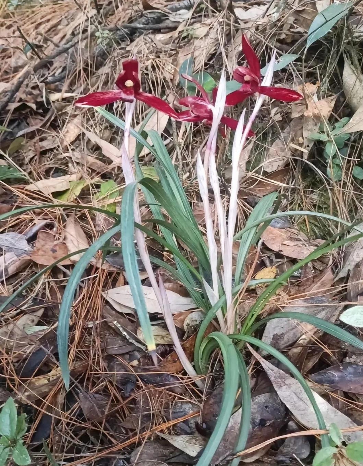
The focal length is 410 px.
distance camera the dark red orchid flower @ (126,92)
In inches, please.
13.0
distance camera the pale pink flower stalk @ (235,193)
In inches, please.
14.1
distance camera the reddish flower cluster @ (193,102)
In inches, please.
13.3
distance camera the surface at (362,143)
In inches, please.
20.0
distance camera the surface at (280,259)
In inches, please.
19.2
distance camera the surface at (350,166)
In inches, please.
20.0
